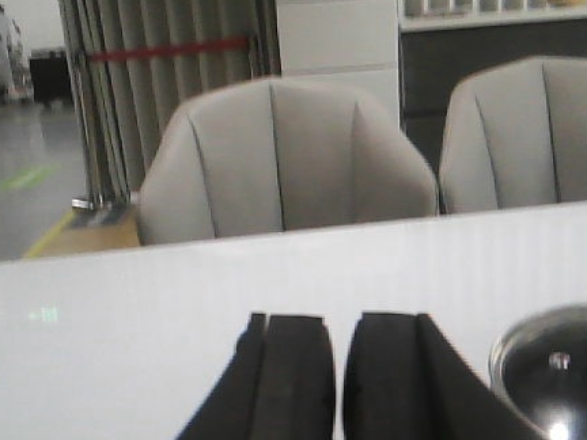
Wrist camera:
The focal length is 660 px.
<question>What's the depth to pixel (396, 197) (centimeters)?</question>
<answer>107.9 cm.</answer>
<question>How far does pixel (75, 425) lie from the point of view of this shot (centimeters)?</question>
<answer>50.7 cm.</answer>
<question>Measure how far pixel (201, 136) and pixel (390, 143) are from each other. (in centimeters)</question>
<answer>31.3 cm.</answer>
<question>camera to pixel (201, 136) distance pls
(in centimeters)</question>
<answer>111.0 cm.</answer>
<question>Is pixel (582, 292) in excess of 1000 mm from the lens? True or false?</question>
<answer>False.</answer>
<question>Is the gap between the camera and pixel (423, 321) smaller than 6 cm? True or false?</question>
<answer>False.</answer>
